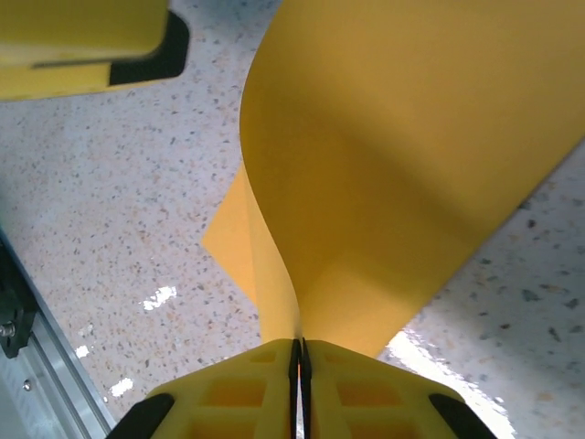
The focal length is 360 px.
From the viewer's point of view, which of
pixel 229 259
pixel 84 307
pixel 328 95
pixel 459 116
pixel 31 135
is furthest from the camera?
pixel 31 135

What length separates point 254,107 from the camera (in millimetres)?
154

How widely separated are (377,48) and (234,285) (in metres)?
0.116

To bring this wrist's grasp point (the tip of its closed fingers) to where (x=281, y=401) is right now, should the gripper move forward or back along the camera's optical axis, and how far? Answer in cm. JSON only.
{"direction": "back", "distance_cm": 3.3}

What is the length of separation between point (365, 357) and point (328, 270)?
0.201ft

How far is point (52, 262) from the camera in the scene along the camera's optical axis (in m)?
0.274

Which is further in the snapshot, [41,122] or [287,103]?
[41,122]

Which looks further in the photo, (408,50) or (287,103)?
(287,103)

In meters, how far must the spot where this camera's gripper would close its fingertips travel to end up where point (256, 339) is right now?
0.076

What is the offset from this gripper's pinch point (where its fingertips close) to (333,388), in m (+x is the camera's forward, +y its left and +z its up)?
(-0.027, -0.006, 0.004)

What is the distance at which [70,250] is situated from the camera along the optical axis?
257 millimetres

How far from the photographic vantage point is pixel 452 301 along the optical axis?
116 mm

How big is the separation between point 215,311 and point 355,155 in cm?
10.4

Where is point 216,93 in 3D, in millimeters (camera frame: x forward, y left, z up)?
(167, 36, 61)

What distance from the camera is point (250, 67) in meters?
0.153

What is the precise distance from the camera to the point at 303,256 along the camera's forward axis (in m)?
0.143

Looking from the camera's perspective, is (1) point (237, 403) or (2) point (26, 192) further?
(2) point (26, 192)

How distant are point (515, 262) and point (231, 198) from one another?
0.115 metres

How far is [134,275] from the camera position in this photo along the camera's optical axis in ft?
0.703

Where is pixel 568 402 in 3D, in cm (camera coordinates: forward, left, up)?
(10.1, -7.8, -5.1)

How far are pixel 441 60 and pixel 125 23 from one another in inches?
3.72

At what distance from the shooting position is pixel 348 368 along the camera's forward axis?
2.83 inches

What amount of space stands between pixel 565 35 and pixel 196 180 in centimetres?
15.1

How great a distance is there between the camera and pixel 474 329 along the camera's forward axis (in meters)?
0.113

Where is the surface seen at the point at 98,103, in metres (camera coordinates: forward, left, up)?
(0.224, 0.123, 0.075)

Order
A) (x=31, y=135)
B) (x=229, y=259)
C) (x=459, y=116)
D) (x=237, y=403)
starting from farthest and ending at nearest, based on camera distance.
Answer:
(x=31, y=135) > (x=229, y=259) > (x=459, y=116) > (x=237, y=403)

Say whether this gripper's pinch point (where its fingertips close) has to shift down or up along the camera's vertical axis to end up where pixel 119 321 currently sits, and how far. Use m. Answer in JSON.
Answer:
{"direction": "down", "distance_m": 0.028}
